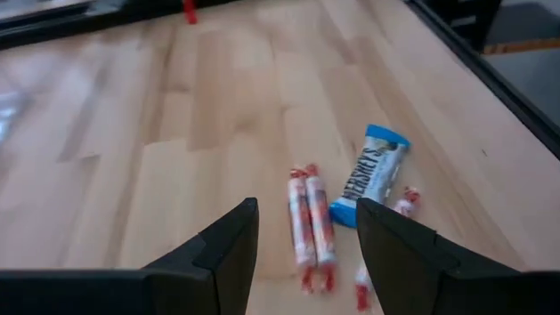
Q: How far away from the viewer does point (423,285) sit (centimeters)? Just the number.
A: 6.4
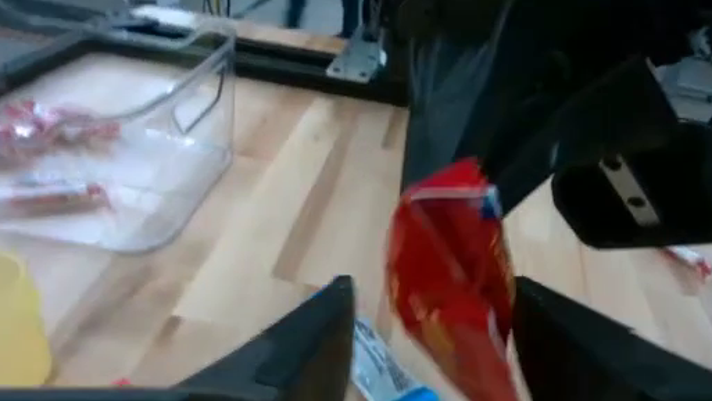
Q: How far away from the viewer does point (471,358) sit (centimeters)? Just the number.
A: 8.6
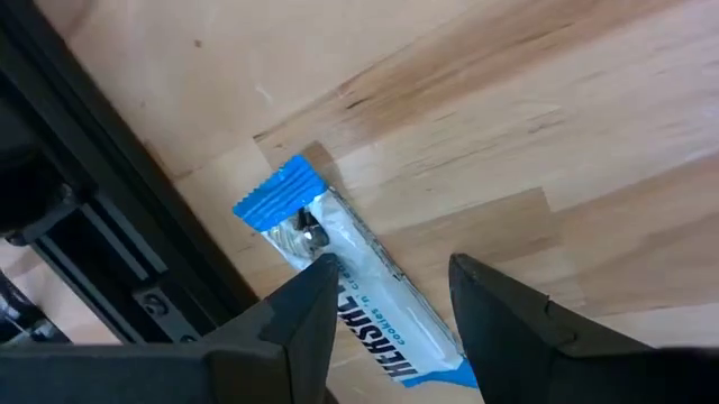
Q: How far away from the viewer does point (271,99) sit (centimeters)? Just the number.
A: 9.6
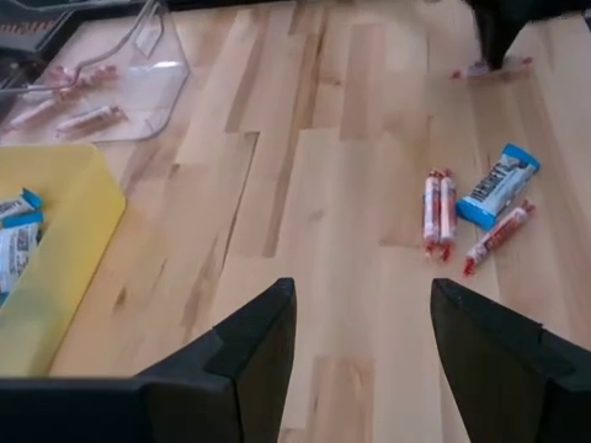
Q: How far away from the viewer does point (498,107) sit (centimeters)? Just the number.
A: 38.3
